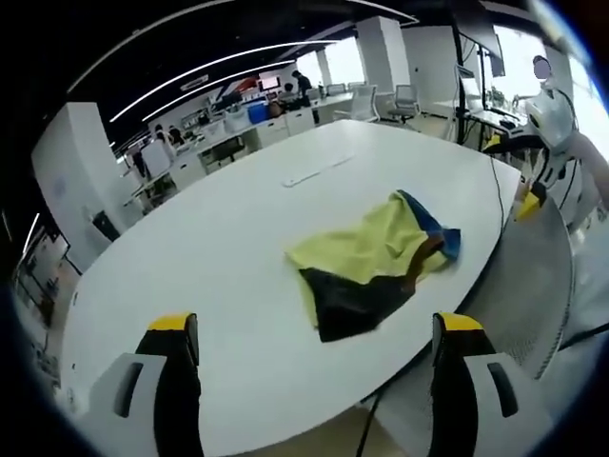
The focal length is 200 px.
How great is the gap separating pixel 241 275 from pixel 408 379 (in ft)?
1.197

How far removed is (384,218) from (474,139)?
6.315 feet

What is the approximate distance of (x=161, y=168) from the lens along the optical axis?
70.26 inches

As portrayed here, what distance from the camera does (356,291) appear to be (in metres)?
0.294

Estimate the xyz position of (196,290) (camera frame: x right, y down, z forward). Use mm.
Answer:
(-273, 144, 390)

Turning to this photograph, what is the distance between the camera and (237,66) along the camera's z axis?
4.762 meters

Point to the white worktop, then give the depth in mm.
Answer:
(219, 248), 487 mm

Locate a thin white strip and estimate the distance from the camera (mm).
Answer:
(314, 171), 690 mm

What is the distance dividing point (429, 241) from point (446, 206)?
179 mm

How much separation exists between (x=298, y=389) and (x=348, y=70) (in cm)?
729.4

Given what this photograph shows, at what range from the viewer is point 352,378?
0.697 ft

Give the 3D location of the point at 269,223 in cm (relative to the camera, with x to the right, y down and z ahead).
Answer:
(-11.8, -1.3, 51.7)

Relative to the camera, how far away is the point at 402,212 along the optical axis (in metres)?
0.367

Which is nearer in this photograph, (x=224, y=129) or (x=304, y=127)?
(x=224, y=129)

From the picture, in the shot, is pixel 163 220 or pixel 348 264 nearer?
pixel 348 264

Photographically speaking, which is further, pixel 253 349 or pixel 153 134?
pixel 153 134

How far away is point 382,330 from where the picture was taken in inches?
10.11

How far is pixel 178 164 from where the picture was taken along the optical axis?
1846 millimetres

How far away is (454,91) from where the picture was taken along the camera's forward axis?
2.981m
